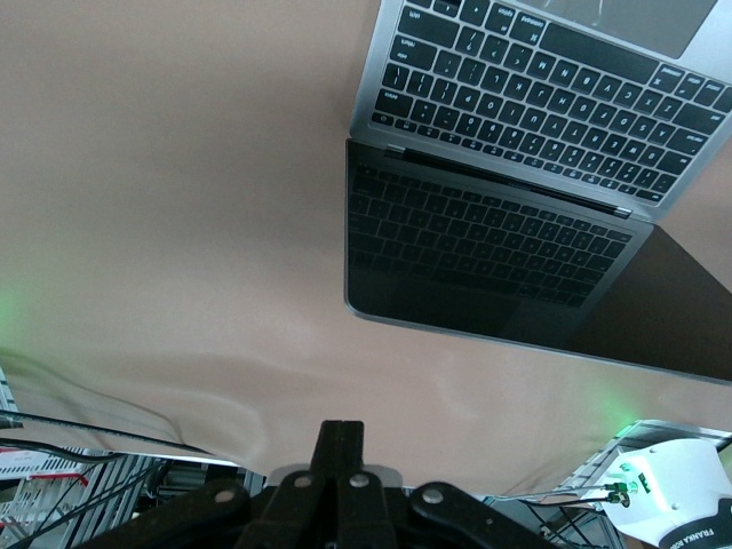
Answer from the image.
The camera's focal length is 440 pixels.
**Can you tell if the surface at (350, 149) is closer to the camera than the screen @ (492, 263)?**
no

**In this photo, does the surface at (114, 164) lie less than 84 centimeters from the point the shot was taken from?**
yes

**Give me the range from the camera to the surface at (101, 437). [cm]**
58.8

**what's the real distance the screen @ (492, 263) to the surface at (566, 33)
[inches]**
7.1

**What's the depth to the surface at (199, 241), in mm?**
407

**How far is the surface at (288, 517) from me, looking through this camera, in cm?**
9.7

